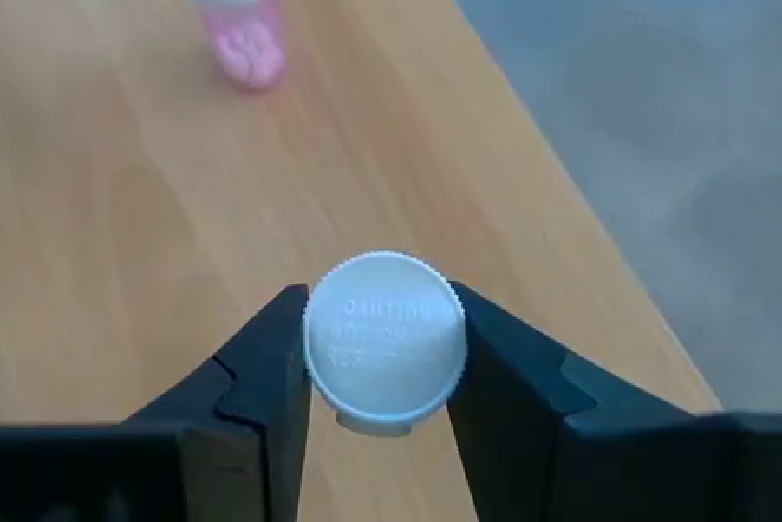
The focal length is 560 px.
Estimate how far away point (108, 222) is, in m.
0.181
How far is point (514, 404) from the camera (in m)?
0.070
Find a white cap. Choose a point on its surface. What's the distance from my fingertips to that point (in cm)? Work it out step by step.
Where the fingertips would meet: pixel (380, 306), depth ≈ 10.9 cm
White cap: pixel (385, 337), depth ≈ 8.9 cm
Ahead = object depth - fingertip depth = 8.9 - 10.9 = -2.0 cm
Right of the fingertips ≈ -0.1 cm
Down from the fingertips ≈ 0.2 cm
Straight-line distance = √(ahead² + right² + down²) = √((-2.0)² + (-0.1)² + 0.2²) = 2.0 cm
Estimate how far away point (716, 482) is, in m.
0.039
